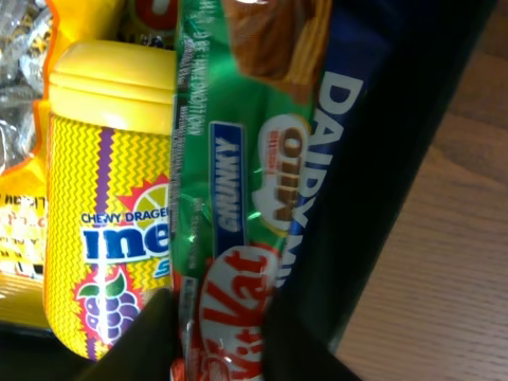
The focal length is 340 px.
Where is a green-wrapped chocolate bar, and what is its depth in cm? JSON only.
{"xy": [251, 47], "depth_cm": 7.0}
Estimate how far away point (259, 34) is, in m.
0.069
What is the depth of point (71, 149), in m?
0.090
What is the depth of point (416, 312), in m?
0.178
